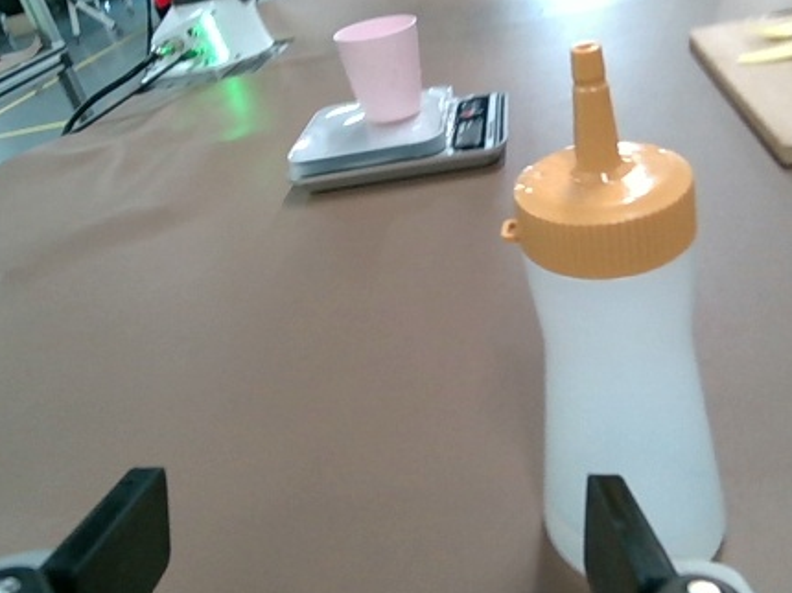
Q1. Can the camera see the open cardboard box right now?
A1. no

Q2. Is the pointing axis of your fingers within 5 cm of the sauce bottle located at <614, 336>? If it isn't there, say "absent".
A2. no

